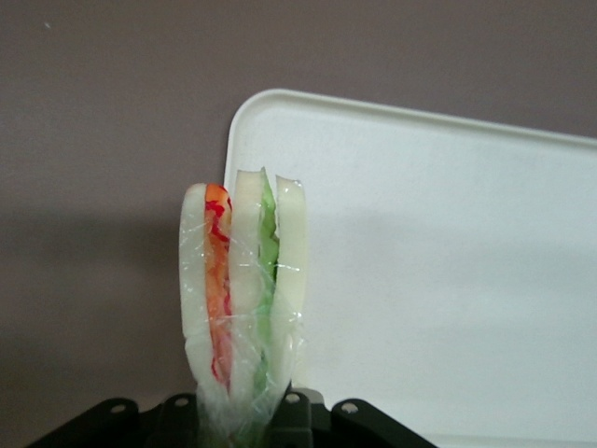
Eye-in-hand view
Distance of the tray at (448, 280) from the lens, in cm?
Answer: About 28.1 centimeters from the camera.
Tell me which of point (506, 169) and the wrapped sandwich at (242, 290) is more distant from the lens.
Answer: That would be point (506, 169).
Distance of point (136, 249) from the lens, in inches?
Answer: Approximately 10.0 inches.
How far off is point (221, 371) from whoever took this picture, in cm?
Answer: Somewhere near 12.2 centimeters.
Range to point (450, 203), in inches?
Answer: It's 10.9 inches away.
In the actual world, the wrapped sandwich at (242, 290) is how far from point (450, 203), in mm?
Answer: ~201 millimeters
